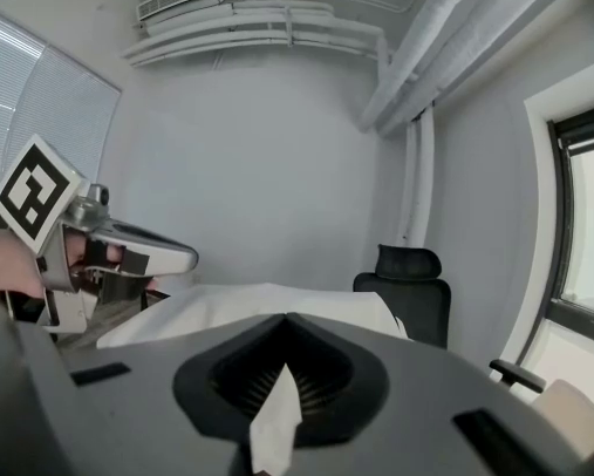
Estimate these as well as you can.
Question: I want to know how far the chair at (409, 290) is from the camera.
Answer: Around 0.75 m.

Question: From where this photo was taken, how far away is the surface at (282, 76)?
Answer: Roughly 1.38 m from the viewpoint.

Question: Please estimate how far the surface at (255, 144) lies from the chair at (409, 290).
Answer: 1.59 m or so.

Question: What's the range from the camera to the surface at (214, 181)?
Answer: Maybe 1.52 m.

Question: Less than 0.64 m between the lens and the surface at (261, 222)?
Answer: no

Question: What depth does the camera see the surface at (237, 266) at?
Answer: 1.61 m, roughly.

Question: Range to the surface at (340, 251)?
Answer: 1.58 m, roughly.

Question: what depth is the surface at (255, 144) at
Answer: The camera is 1.47 m from the surface at (255, 144).

